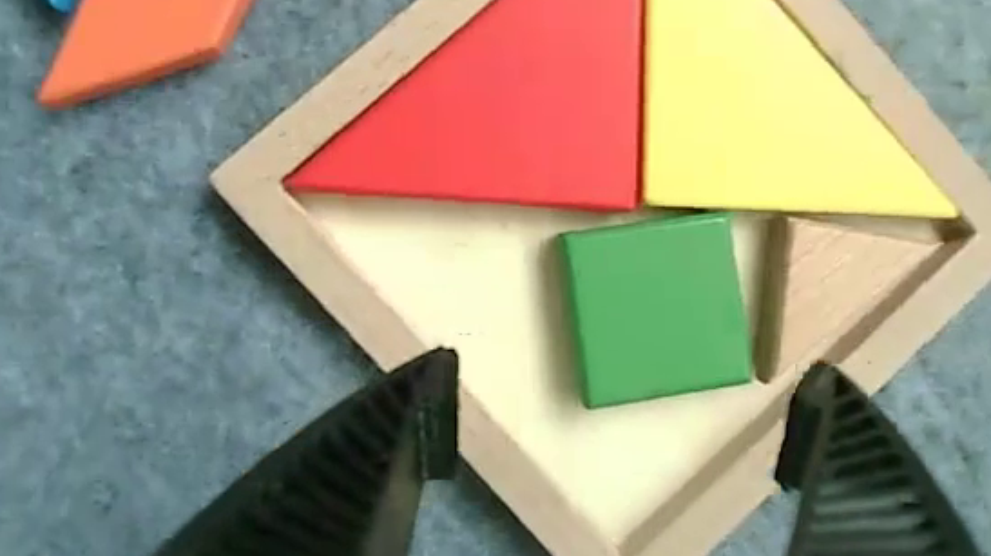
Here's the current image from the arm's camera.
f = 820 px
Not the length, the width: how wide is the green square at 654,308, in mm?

35 millimetres

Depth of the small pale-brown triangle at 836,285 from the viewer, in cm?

17.1 centimetres

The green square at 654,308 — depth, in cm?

16.4 centimetres

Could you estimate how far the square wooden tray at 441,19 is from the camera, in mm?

159 millimetres

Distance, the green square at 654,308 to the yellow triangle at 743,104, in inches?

1.8 inches

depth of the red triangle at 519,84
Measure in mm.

161 millimetres

